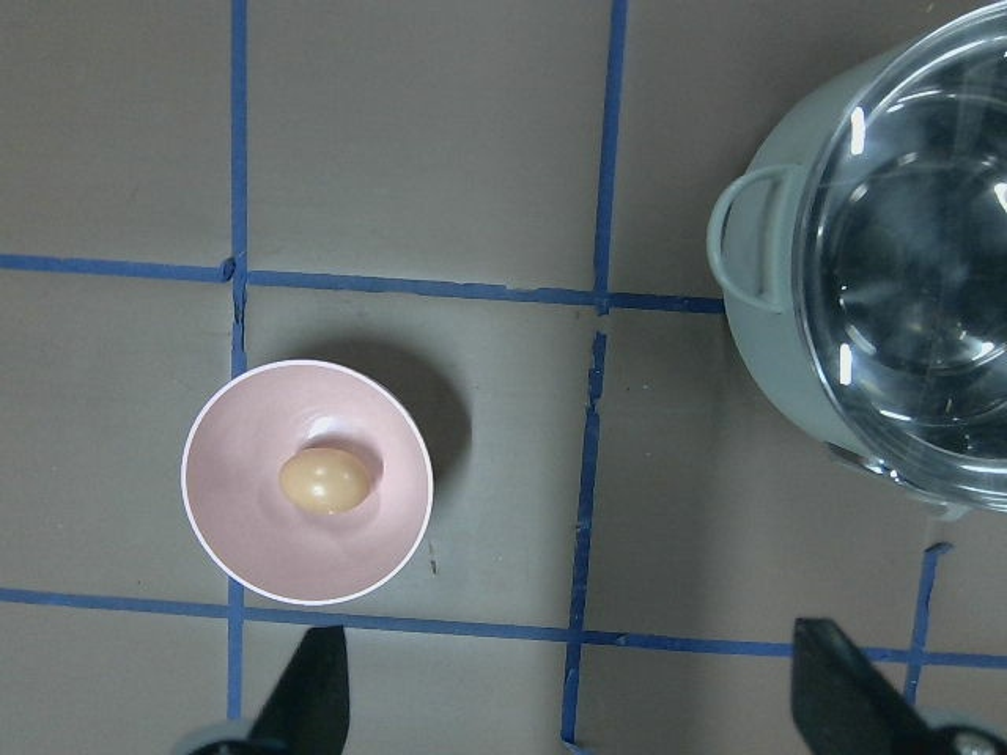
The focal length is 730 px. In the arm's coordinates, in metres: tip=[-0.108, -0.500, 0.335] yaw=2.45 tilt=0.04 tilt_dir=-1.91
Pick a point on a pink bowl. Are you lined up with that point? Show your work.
Pink bowl: pixel (288, 554)
Spot straight below the gripper: (537, 428)
Offset right in the image ≈ -0.163 m
Offset up in the image ≈ -0.075 m
Image right, in the arm's axes = (cos(yaw), sin(yaw)) = (cos(2.45), sin(2.45)) = (-0.770, 0.638)
Image up, in the arm's axes = (-sin(yaw), cos(yaw)) = (-0.638, -0.770)
Move = offset right × image right + offset up × image up = -0.163 × (-0.770, 0.638) + (-0.075) × (-0.638, -0.770) = (0.173, -0.046) m
Goal = tip + move = (-0.108, -0.500) + (0.173, -0.046) = (0.065, -0.546) m
Distance to move = √(0.173² + (-0.046)²) = 0.179 m
Lined up (within 0.02 m)? 0.179 ≥ 0.02, so no
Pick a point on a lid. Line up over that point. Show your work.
Lid: pixel (900, 268)
Spot straight below the gripper: (537, 428)
Offset right in the image ≈ 0.216 m
Offset up in the image ≈ 0.100 m
Image right, in the arm's axes = (cos(yaw), sin(yaw)) = (cos(2.45), sin(2.45)) = (-0.770, 0.638)
Image up, in the arm's axes = (-sin(yaw), cos(yaw)) = (-0.638, -0.770)
Move = offset right × image right + offset up × image up = 0.216 × (-0.770, 0.638) + 0.100 × (-0.638, -0.770) = (-0.230, 0.061) m
Goal = tip + move = (-0.108, -0.500) + (-0.230, 0.061) = (-0.338, -0.439) m
Distance to move = √((-0.230)² + 0.061²) = 0.238 m
Lined up before moving (within 0.02 m)? 0.238 ≥ 0.02, so no
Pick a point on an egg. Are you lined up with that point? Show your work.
Egg: pixel (323, 480)
Spot straight below the gripper: (537, 428)
Offset right in the image ≈ -0.136 m
Offset up in the image ≈ -0.026 m
Image right, in the arm's axes = (cos(yaw), sin(yaw)) = (cos(2.45), sin(2.45)) = (-0.770, 0.638)
Image up, in the arm's axes = (-sin(yaw), cos(yaw)) = (-0.638, -0.770)
Move = offset right × image right + offset up × image up = -0.136 × (-0.770, 0.638) + (-0.026) × (-0.638, -0.770) = (0.121, -0.067) m
Goal = tip + move = (-0.108, -0.500) + (0.121, -0.067) = (0.013, -0.567) m
Distance to move = √(0.121² + (-0.067)²) = 0.138 m
Lined up (within 0.02 m)? 0.138 ≥ 0.02, so no
